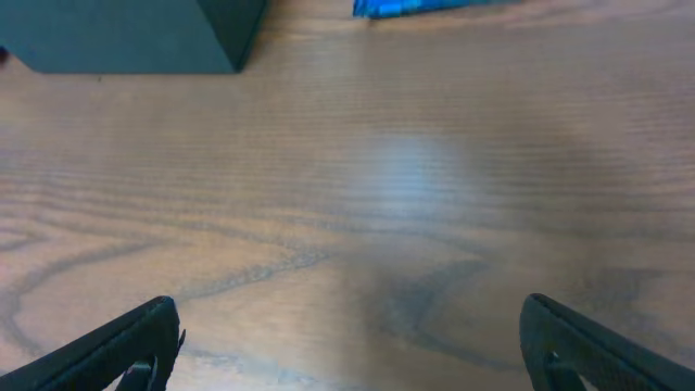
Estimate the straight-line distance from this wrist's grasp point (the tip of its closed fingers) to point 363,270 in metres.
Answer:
0.09

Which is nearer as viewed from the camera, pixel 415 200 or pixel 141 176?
pixel 415 200

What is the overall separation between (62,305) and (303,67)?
0.22 metres

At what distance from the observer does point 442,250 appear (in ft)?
0.61

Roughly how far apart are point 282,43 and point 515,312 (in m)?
0.25

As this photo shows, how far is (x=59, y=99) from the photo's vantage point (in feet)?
0.96

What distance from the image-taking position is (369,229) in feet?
0.65

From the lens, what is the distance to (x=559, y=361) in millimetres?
82

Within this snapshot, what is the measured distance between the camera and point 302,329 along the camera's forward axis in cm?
17.7

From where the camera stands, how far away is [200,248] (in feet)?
0.68

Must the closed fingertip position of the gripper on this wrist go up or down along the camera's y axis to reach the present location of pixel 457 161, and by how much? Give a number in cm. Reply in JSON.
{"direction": "up", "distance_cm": 5.4}

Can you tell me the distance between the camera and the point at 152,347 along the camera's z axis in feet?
0.27

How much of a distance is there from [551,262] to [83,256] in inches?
10.58

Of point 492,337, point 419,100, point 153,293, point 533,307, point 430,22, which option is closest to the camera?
point 533,307

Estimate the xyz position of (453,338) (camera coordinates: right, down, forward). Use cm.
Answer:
(5.1, 6.8, 16.5)

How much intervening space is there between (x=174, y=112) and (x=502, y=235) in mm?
242

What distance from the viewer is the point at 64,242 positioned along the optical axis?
0.733 feet

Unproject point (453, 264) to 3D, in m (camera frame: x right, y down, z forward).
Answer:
(0.056, 0.037, 0.181)

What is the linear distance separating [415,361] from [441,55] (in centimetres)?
20.2

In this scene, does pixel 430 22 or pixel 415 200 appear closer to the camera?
pixel 415 200

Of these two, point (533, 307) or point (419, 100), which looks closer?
point (533, 307)

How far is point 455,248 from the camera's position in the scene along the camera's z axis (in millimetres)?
185

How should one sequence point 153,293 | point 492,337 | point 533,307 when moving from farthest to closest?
point 153,293, point 492,337, point 533,307

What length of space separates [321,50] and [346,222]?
0.15 m

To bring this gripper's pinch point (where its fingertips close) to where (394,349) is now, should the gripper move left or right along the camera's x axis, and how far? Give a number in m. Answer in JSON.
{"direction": "right", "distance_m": 0.024}

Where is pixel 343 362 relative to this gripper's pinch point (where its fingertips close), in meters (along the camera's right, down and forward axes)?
(0.000, 0.045, 0.072)

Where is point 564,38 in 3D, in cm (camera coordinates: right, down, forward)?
(15.4, -10.9, 24.4)
